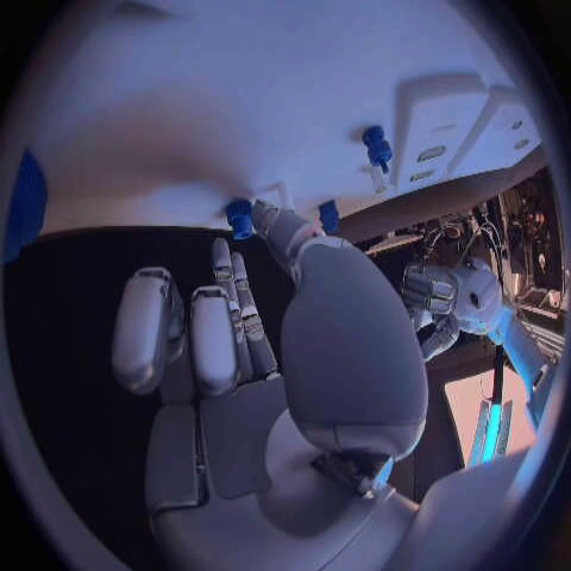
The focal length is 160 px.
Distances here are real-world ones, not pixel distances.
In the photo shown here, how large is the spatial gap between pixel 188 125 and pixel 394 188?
7.96 inches

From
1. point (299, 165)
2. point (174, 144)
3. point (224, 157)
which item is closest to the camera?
point (174, 144)

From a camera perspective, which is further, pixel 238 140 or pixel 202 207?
pixel 202 207

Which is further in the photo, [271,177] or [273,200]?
[273,200]

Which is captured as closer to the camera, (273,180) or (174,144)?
(174,144)

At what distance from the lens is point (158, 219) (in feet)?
0.324

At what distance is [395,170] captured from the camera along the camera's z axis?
0.107 m

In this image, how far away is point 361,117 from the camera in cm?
6.0

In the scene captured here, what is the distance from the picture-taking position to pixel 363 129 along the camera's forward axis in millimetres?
69

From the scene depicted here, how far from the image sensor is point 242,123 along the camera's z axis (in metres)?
0.056

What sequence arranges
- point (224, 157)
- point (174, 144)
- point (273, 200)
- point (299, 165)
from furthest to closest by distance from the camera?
point (273, 200)
point (299, 165)
point (224, 157)
point (174, 144)

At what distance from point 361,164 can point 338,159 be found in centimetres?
2.4

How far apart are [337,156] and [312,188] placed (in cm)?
3.9

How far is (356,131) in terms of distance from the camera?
0.071 meters

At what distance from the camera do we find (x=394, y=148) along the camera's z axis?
0.270ft

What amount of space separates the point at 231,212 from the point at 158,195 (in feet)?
0.188

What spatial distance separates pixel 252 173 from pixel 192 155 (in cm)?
4.0

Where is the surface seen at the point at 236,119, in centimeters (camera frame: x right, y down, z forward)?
(-1.9, -5.7, 5.3)

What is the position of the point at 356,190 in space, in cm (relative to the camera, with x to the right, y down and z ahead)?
(8.1, -8.1, 15.0)

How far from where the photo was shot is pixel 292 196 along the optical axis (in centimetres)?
13.6

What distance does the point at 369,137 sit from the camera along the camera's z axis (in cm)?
7.3

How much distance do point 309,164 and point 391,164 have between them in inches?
3.01

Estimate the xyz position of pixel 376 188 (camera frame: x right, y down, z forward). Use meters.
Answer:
(0.079, -0.064, 0.111)
